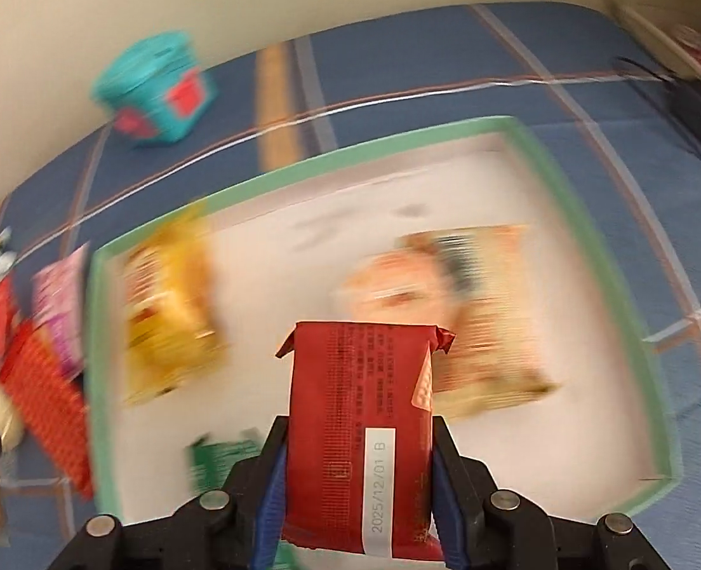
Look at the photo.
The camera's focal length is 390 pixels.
Can you tell if point (468, 156) is more than 100mm away from the camera? True or false?
Answer:
True.
Estimate the true distance between the tray near (665, 448) and the green pack near (221, 458). Answer in millimetres.
Answer:
212mm.
how far apart point (119, 210) and point (427, 567)
Answer in millimetres.
Answer:
331mm.
What is the true 3D distance from point (644, 260) to point (156, 124), in millimetres?
Answer:
380mm.
Give me the range from the camera to the green pack near (221, 458). Answer in millimetres.
Answer:
159mm.
Tell me how far into the scene the tray near (665, 448) sits, measured from the camera. Answer in millimetres.
Answer:
128mm.
What's the z-distance of point (651, 296) from the camera, in millimetres?
Answer:
182mm.
Farther one, point (311, 337) or point (427, 567)?
Answer:
Point (427, 567).
